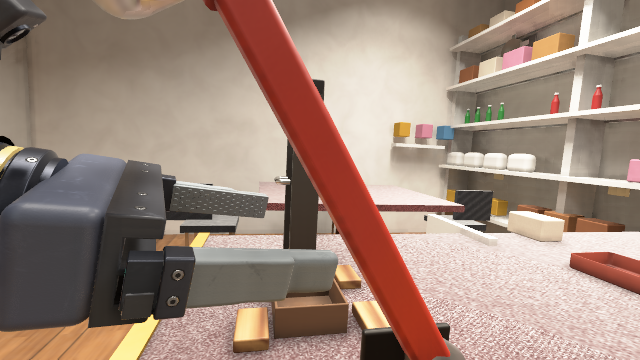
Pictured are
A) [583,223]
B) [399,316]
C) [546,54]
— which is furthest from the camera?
[546,54]

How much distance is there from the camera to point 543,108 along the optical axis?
10.192ft

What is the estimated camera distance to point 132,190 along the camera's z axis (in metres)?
0.136

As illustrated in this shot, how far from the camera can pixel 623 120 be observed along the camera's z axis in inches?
92.97

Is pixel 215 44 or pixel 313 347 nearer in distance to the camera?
pixel 313 347

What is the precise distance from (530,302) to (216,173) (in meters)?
3.323

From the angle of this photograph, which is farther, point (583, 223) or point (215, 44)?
point (215, 44)

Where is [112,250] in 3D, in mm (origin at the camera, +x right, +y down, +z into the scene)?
(-77, 26, 108)

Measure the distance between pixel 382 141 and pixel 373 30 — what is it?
1414mm

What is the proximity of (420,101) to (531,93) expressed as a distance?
1223mm

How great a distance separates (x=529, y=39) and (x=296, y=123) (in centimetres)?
420.7

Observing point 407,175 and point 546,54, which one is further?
point 407,175

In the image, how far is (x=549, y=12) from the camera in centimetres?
276.5

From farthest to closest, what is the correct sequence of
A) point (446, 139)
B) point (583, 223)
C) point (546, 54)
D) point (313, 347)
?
point (446, 139) > point (546, 54) > point (583, 223) > point (313, 347)

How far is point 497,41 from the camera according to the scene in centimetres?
350.9

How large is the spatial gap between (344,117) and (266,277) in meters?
3.730

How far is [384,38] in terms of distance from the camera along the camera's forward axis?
373.6 cm

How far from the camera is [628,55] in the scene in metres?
2.342

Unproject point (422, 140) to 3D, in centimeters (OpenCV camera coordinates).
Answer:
(141.8, -54.7, 400.5)

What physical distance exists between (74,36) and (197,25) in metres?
1.248

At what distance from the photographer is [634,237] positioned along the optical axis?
1435 millimetres

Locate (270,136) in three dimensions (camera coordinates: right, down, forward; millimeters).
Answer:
(-613, -539, 3583)

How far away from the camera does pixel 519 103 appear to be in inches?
133.74
